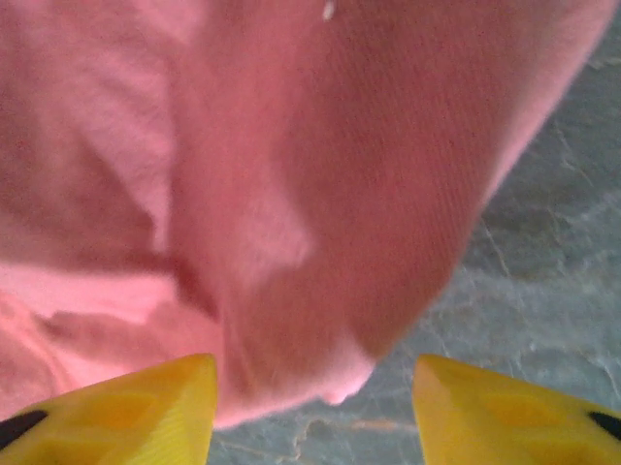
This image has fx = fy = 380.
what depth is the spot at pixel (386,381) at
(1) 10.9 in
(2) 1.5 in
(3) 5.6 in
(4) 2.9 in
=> (3) 5.6 in
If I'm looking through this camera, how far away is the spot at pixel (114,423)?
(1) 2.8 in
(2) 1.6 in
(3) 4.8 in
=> (1) 2.8 in
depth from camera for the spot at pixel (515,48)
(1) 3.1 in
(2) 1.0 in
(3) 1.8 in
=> (1) 3.1 in
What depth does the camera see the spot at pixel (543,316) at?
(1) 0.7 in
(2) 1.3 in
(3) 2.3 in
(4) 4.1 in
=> (4) 4.1 in
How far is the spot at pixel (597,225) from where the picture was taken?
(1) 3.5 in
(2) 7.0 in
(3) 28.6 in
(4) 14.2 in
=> (1) 3.5 in
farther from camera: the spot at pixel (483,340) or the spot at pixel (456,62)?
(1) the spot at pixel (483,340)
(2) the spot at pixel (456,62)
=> (1) the spot at pixel (483,340)
